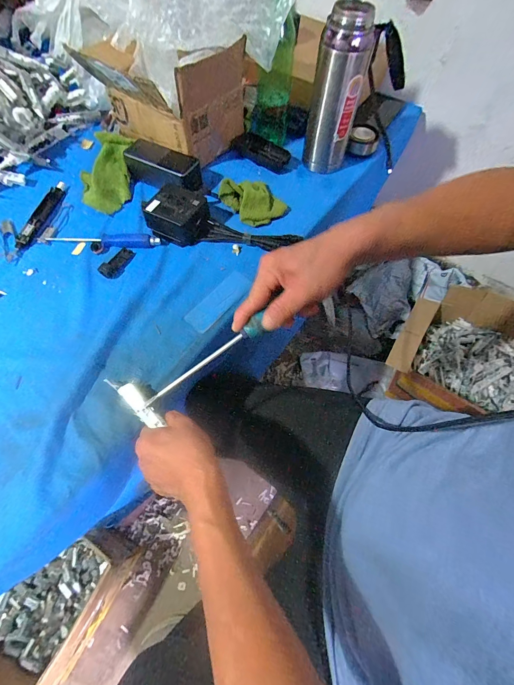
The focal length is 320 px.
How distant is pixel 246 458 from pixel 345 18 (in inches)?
25.23

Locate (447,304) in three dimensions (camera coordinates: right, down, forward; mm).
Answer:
(579, -114, 963)

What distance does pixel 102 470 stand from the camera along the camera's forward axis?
356 mm

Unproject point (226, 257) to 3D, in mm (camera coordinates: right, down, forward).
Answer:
(-48, -135, 505)

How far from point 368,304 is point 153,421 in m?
0.866

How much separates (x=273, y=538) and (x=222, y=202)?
563 mm

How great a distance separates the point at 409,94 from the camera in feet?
2.387

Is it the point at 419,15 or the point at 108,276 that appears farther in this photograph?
the point at 419,15

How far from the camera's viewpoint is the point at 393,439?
0.403 metres

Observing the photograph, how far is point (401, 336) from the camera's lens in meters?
0.944

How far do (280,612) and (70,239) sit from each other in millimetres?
553

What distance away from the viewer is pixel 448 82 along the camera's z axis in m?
0.686

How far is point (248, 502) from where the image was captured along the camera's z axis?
0.909 metres

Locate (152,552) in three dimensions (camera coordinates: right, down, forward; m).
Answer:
(-0.280, 0.565, 0.854)

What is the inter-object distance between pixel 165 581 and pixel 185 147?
3.322 feet

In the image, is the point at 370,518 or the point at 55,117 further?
the point at 55,117

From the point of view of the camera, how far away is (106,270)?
47.9cm

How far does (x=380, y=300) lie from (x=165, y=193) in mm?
779

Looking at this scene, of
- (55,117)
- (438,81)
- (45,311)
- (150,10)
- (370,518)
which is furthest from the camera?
(438,81)

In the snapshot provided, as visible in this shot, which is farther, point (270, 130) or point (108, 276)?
point (270, 130)

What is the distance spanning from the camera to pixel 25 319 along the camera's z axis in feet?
1.459

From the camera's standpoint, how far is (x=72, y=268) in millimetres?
486

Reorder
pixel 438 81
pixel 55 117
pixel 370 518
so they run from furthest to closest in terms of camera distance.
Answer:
1. pixel 438 81
2. pixel 55 117
3. pixel 370 518
